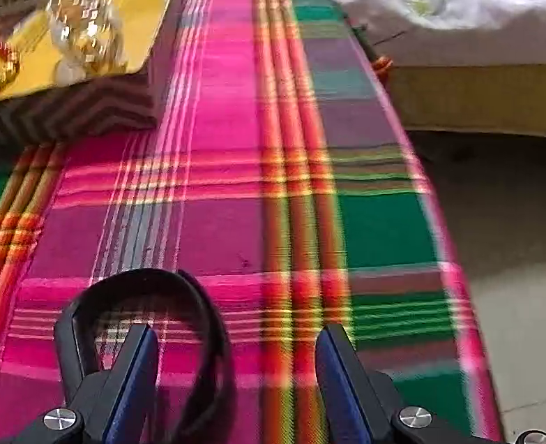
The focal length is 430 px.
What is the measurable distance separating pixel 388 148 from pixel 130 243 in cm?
12.5

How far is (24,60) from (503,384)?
77.6 centimetres

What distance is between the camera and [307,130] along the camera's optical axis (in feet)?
0.676

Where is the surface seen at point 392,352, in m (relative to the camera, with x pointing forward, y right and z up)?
(0.135, 0.040, -0.043)

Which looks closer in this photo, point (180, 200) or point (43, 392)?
point (43, 392)

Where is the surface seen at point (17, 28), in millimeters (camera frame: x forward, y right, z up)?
(309, -226, 178)

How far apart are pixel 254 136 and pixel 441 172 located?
0.791 metres

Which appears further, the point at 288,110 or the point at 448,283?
the point at 288,110

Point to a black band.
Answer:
(216, 340)

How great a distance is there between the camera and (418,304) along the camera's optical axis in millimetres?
146

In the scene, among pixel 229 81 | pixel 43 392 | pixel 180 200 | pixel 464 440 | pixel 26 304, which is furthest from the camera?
pixel 229 81

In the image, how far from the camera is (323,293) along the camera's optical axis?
0.150m

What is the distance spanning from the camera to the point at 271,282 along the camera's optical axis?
153 millimetres

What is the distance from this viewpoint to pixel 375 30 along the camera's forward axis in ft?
1.662

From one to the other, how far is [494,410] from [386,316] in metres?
0.052

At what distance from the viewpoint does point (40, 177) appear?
0.623ft

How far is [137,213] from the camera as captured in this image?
0.571 feet

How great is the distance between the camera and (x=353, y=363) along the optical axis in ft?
0.322
